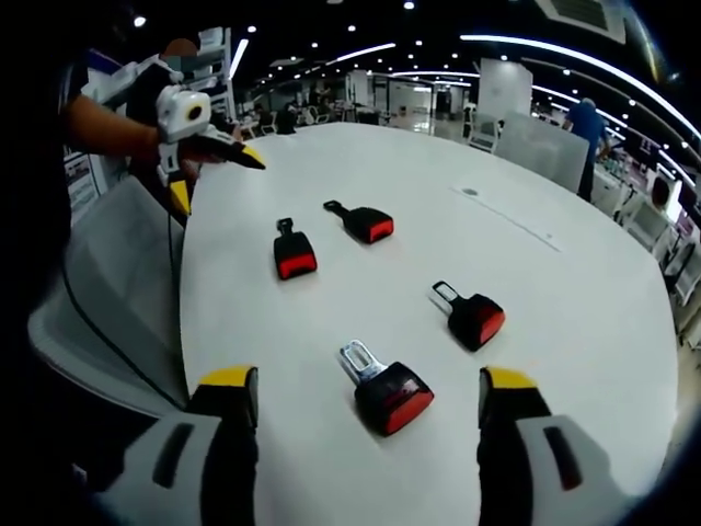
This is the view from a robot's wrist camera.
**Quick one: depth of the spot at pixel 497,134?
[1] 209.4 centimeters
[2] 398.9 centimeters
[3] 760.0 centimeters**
[1]

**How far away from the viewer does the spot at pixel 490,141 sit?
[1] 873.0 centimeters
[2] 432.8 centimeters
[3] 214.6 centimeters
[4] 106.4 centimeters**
[3]

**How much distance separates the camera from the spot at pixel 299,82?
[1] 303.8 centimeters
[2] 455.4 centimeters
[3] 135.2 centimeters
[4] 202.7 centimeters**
[2]

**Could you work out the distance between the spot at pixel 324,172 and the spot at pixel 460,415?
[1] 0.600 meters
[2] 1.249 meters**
[1]

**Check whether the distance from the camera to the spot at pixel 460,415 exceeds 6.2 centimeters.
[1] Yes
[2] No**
[1]

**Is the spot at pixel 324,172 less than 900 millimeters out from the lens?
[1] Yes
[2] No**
[1]

